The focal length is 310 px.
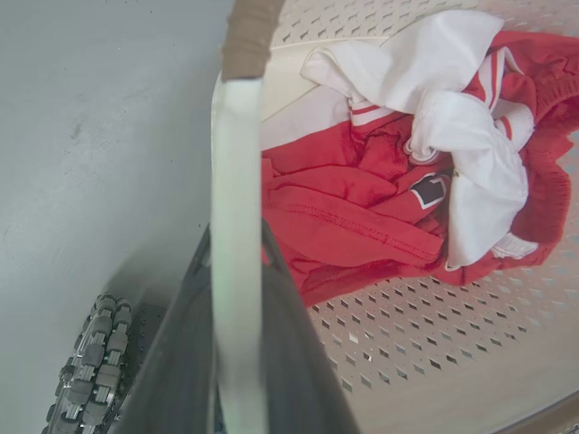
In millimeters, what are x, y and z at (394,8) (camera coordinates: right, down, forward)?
(72, -143, 216)

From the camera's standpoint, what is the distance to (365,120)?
0.768 feet

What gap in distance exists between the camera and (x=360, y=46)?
0.744 feet

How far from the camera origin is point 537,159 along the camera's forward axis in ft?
0.754

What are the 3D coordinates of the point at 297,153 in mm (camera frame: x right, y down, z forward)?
(6, -49, 242)

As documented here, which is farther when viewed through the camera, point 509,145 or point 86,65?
point 86,65

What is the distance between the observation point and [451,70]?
21.8cm

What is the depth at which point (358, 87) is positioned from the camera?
229 millimetres

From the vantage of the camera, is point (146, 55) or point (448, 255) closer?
point (448, 255)

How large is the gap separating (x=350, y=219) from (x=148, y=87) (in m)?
0.289

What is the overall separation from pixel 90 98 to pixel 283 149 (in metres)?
0.266

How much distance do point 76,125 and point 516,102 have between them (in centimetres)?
43.0

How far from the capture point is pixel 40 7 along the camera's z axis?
0.295 m

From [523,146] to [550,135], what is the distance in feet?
0.053

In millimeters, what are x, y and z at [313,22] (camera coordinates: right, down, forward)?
(17, -132, 208)

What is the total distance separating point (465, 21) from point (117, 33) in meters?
0.346

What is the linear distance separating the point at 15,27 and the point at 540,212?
52.5 centimetres

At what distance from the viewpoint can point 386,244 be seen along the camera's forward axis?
0.233m

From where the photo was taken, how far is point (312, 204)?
0.762ft

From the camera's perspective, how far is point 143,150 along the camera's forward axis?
373 millimetres

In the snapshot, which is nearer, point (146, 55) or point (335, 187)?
point (335, 187)
